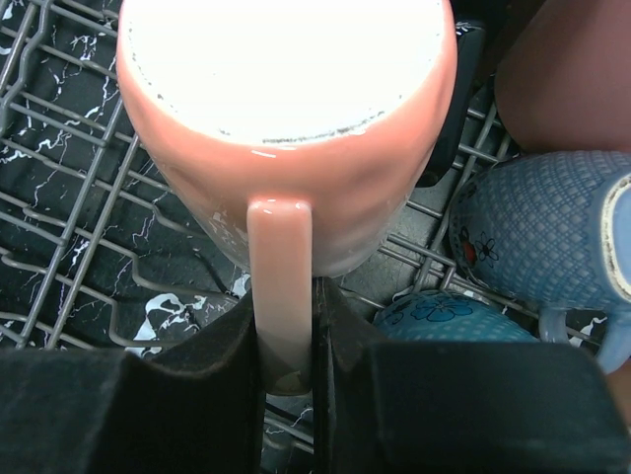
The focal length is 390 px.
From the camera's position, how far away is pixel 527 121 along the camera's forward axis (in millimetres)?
177

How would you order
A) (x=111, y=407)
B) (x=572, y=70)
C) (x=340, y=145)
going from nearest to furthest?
1. (x=111, y=407)
2. (x=340, y=145)
3. (x=572, y=70)

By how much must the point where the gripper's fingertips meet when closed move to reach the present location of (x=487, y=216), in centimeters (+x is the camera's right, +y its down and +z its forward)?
(8.0, -2.7, 1.3)

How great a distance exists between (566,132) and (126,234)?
0.731 ft

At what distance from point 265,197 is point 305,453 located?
0.18 meters

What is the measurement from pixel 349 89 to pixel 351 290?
0.15 meters

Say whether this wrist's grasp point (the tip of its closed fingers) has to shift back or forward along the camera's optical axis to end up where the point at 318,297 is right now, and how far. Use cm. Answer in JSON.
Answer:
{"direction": "back", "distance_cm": 3.2}

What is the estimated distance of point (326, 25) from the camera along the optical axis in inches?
3.11

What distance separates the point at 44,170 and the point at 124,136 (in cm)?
5.3

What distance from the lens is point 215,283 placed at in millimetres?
217

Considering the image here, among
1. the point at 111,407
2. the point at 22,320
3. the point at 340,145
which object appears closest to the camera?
the point at 111,407

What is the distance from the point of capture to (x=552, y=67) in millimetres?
149

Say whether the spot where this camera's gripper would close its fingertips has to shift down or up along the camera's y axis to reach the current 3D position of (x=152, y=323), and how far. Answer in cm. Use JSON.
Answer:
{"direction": "down", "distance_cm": 3.0}

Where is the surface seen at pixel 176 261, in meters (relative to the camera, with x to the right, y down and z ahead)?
(-0.078, 0.012, 0.218)

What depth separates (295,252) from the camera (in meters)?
0.09

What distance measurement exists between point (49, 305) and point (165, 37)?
0.667ft

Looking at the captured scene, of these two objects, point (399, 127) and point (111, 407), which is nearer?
point (111, 407)

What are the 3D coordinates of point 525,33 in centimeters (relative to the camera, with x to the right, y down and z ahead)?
(9.1, -9.1, 16.8)

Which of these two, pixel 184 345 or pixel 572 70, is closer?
pixel 184 345

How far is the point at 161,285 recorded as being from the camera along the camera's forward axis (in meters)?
0.19

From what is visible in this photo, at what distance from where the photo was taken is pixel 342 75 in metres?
0.08

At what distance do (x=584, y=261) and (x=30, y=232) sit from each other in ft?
0.88

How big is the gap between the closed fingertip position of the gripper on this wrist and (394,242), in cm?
7.9

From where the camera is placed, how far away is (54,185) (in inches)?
8.72

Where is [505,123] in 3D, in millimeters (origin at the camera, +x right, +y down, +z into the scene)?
(97, -60, 197)

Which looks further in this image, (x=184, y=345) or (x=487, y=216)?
(x=487, y=216)

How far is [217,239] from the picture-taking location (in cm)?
11.4
